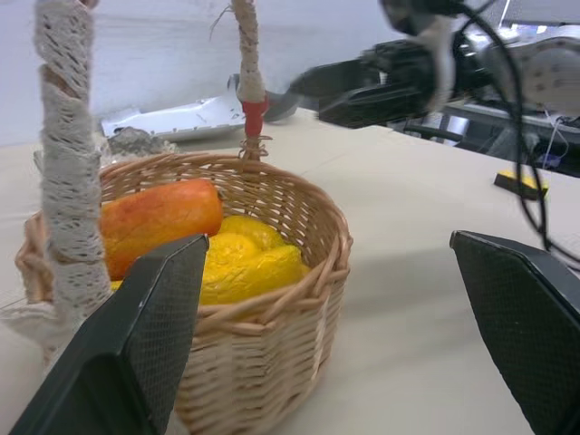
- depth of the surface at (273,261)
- About 0.224 m
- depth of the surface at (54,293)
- About 0.124 m
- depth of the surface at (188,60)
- About 0.726 m
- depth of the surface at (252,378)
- About 0.175 m
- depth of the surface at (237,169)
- About 0.319 m
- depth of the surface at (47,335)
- About 0.128 m
